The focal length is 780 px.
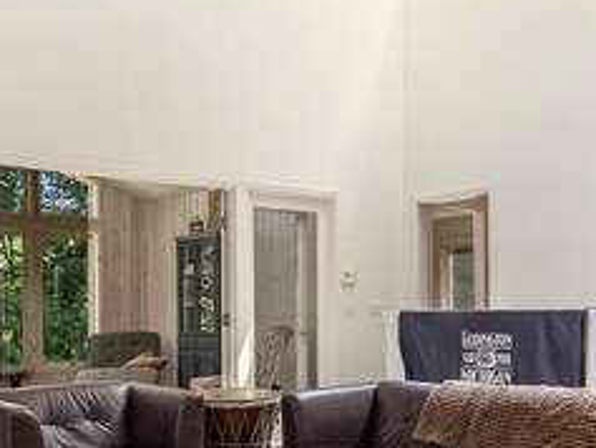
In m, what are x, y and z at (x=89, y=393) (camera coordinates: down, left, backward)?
(0.87, 1.06, -3.81)

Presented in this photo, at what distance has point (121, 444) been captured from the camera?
150 inches

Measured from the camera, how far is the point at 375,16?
6993 mm

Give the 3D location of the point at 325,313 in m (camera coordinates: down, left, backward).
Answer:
(0.76, -0.22, -6.37)

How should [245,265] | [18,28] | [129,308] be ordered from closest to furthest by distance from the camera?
[18,28] → [245,265] → [129,308]

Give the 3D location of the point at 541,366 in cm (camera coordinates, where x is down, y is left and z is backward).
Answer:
(96, -161, -515)

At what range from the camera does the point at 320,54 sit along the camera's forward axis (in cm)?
651

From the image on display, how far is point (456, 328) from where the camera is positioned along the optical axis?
5.67 m

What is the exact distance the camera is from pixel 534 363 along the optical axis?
5.20m

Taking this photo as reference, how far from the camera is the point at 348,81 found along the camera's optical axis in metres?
6.69

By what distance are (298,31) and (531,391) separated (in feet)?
12.6

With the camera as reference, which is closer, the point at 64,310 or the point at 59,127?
the point at 59,127

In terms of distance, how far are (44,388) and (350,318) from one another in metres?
3.29

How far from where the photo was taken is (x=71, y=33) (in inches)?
202

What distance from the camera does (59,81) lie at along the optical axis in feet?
16.6

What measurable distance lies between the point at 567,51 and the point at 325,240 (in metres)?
2.24

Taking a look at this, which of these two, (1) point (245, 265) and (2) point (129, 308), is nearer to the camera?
(1) point (245, 265)

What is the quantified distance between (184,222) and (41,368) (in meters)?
1.78

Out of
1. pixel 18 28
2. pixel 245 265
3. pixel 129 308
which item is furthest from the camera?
pixel 129 308

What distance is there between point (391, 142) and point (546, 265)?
1.79m

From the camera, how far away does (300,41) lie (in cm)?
638

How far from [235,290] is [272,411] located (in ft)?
5.23

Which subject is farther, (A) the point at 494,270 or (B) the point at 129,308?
(B) the point at 129,308
